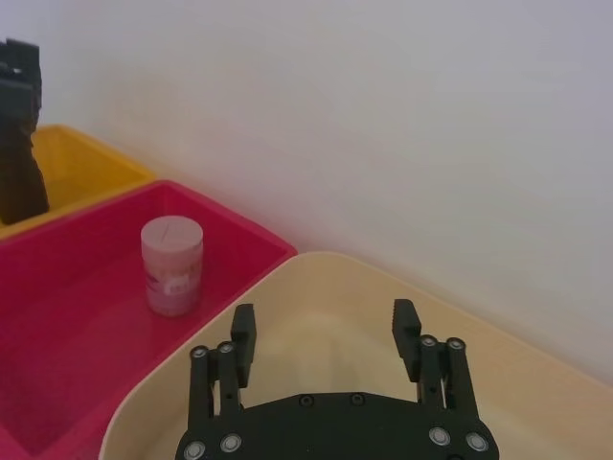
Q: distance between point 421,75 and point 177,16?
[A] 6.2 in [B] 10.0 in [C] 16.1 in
B
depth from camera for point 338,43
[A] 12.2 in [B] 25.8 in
A
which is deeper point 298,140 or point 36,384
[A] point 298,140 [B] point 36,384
A
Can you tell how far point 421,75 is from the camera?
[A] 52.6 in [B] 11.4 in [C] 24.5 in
B
